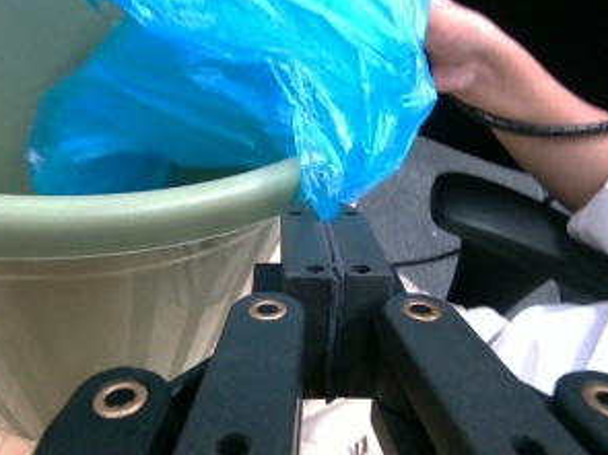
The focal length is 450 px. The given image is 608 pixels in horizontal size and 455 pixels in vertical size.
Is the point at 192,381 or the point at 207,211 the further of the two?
the point at 207,211

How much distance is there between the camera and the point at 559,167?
1.362 ft

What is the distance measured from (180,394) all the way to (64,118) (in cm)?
15.0

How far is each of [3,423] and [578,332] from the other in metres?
0.354

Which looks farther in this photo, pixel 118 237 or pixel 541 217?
pixel 541 217

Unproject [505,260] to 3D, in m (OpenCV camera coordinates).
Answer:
(0.176, 0.029, 0.404)

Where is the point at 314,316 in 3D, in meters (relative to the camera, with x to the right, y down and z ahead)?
(0.002, 0.017, 0.084)

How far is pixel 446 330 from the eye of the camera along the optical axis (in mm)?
70

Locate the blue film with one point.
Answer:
(324, 101)

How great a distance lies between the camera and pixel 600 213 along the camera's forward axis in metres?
0.384

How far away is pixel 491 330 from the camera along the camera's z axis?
14.28 inches

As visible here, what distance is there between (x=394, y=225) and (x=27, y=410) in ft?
3.134

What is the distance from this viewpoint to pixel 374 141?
13.6 centimetres

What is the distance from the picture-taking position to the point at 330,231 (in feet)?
0.333

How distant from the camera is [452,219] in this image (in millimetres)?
395

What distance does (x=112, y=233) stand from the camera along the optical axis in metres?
0.101

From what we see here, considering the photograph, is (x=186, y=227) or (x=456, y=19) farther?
(x=456, y=19)
